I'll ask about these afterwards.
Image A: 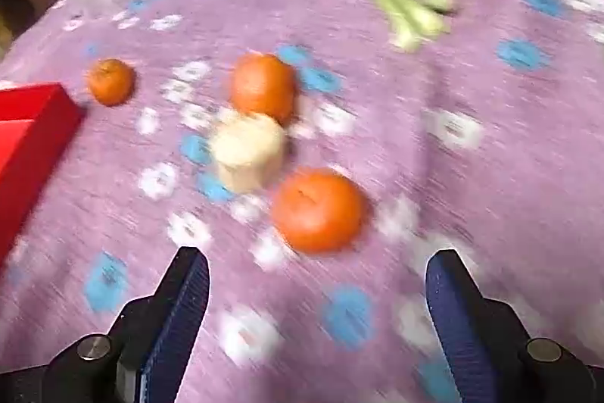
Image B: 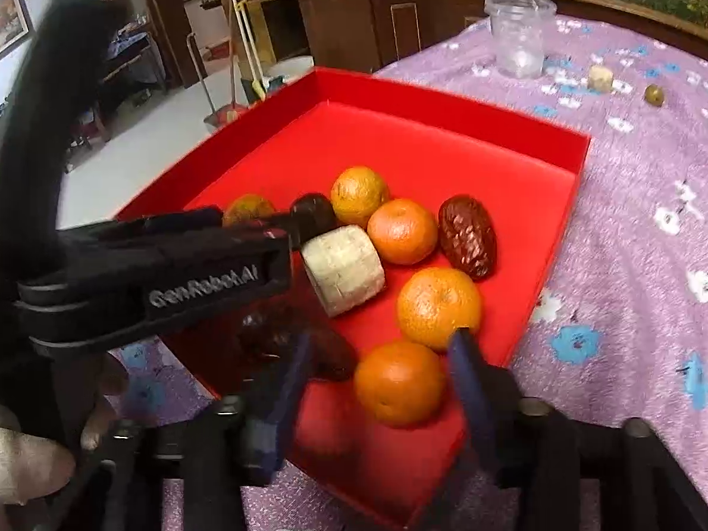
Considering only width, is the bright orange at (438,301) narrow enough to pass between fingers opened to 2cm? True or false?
false

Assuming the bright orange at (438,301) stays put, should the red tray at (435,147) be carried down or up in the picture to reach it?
down

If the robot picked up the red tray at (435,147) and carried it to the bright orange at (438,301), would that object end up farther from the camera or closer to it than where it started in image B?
closer

